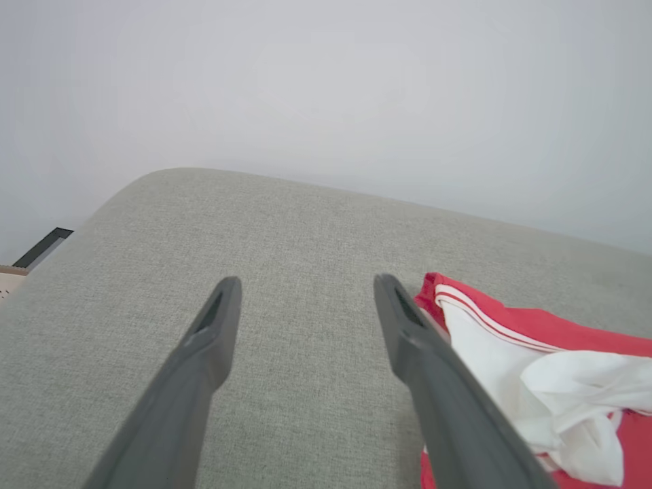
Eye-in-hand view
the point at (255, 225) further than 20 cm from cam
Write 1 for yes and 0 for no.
1
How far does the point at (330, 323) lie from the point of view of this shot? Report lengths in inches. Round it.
about 11 in
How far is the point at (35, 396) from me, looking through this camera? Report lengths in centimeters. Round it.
about 19 cm
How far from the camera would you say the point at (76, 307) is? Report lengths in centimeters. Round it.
about 25 cm
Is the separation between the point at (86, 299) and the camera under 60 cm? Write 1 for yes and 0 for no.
1
